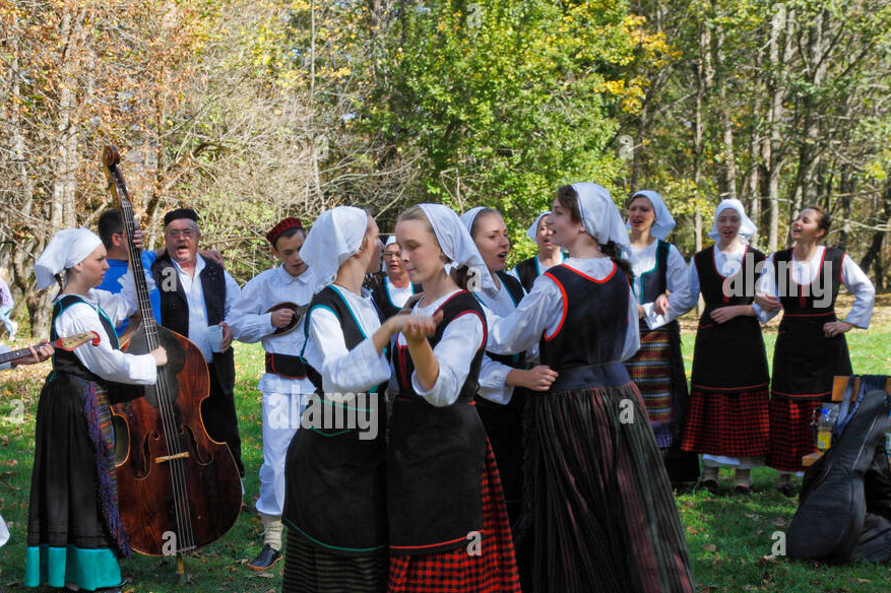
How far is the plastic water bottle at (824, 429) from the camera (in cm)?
714.8
